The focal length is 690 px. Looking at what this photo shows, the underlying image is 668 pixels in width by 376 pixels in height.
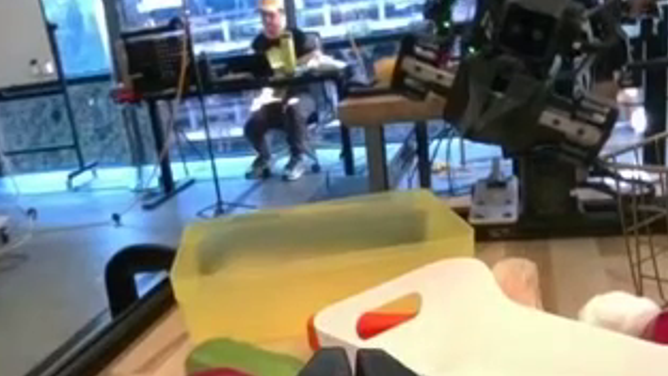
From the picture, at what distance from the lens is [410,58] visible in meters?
0.604

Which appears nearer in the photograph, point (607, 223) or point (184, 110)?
point (607, 223)

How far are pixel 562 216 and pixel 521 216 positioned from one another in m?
0.040

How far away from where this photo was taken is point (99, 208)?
15.369ft

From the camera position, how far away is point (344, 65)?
3.865 m

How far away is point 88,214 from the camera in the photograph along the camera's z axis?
466.2 centimetres

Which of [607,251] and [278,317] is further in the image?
[607,251]

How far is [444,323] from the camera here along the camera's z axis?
0.468 meters

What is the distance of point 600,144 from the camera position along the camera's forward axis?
56.4 cm

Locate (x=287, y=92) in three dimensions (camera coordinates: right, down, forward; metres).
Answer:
(-0.276, -0.531, 4.005)

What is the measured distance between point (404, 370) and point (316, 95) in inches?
161.21

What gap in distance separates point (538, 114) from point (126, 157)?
4409 mm

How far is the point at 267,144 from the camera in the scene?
14.062 ft

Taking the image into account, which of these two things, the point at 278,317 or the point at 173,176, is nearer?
the point at 278,317

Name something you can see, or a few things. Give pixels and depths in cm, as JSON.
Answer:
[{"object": "table", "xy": [568, 274], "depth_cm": 62.9}]

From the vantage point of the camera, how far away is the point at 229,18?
14.202 ft

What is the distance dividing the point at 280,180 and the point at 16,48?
1748 mm

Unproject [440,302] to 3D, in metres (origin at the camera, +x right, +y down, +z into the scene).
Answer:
(0.071, 0.078, 0.467)
